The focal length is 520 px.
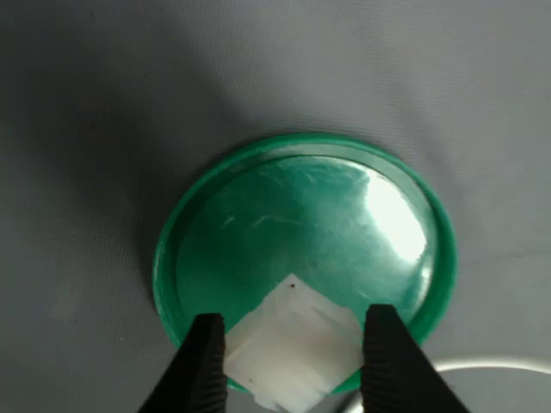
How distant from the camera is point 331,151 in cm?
14.3

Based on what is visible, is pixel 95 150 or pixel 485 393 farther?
pixel 485 393

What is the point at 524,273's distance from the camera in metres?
0.165

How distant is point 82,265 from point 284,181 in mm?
67

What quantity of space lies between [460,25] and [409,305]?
8.4 centimetres

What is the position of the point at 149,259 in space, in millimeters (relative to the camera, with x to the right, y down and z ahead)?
(-38, 16, 159)

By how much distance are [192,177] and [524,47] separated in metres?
0.095

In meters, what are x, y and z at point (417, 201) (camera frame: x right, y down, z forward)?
(0.041, -0.001, 0.152)

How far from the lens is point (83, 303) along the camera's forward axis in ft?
0.538

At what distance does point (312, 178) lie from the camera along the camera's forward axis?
0.147m

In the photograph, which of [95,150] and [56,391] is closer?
[95,150]

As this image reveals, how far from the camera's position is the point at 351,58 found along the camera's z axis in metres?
0.137

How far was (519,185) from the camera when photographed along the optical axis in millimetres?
153

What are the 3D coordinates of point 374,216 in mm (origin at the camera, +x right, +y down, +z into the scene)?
(29, 3, 153)

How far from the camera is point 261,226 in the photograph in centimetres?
15.3

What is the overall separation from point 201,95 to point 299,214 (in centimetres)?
4.3

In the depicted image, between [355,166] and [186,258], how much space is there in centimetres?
5.7

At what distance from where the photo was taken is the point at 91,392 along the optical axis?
178 mm

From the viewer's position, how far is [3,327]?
0.539 feet

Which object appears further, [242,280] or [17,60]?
[242,280]

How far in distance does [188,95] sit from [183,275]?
0.055 m
